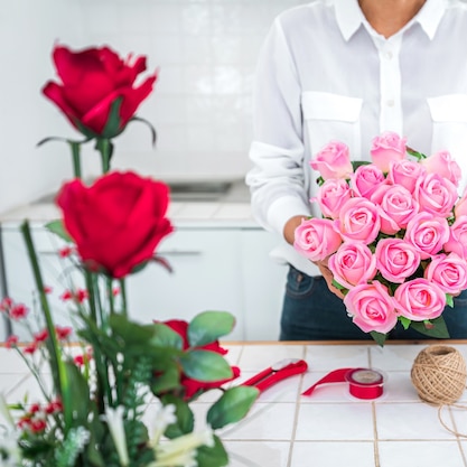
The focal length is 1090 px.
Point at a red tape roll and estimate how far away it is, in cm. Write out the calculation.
Pixel: (355, 382)
Opposite edges: (302, 392), (383, 383)
Size in the image = √((383 - 302)² + (392 - 383)²) = 81 px
Physical size ≈ 14.0 cm
Depth = focal length × physical size / size in the image = 1090 × 14.0 / 81 = 188.4 cm
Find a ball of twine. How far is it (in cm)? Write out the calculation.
Pixel: (439, 374)
Opposite edges: (436, 345), (442, 404)
Size in the image = √((442 - 436)² + (404 - 345)²) = 59 px
Physical size ≈ 10.0 cm
Depth = focal length × physical size / size in the image = 1090 × 10.0 / 59 = 184.7 cm
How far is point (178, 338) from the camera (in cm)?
138.3
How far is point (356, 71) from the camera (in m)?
2.26
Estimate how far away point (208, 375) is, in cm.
136.9
